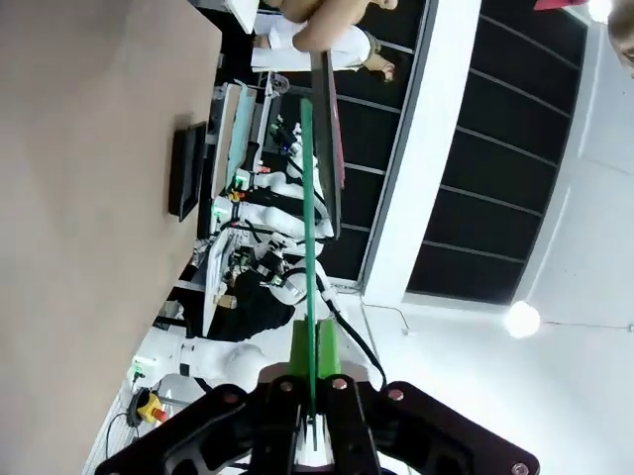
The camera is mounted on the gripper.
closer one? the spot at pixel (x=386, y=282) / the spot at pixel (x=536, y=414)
the spot at pixel (x=536, y=414)
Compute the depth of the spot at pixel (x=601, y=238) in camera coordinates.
392 centimetres
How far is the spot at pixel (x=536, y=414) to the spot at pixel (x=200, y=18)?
497 centimetres
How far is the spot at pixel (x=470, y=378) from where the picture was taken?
413 centimetres
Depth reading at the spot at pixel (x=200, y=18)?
55 centimetres
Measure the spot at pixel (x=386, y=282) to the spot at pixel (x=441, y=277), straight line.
101 centimetres
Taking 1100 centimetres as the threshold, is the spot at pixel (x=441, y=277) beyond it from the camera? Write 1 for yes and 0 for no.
0
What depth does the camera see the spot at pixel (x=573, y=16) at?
374 centimetres
